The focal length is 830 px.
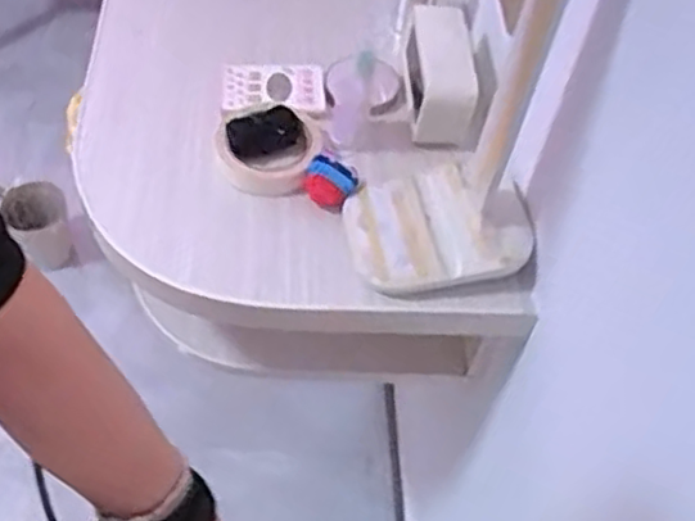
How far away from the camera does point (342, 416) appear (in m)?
1.324

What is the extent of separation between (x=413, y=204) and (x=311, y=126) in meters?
0.131

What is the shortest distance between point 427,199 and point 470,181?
39 mm

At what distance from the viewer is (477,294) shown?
0.683 m

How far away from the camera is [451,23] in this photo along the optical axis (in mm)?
769

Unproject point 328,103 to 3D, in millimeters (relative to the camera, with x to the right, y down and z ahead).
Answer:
(-22, -151, 790)

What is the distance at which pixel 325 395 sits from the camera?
1.334 meters

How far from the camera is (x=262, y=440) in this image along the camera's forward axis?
132.8 cm

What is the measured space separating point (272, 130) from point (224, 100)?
0.074m

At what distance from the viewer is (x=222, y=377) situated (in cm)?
136.5

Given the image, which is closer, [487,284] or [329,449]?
[487,284]

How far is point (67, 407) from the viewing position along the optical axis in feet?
1.301

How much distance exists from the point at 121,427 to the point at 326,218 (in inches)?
13.26

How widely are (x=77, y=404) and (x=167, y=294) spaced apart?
300mm

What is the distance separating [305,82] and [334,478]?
0.702 metres

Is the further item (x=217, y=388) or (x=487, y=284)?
(x=217, y=388)

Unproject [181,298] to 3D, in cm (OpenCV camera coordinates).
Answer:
(-14.2, 3.2, 69.3)

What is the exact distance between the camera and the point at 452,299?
68.0 centimetres

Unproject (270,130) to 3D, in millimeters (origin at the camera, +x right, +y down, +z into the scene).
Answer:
(-74, -121, 762)

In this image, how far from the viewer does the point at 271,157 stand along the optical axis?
29.66 inches
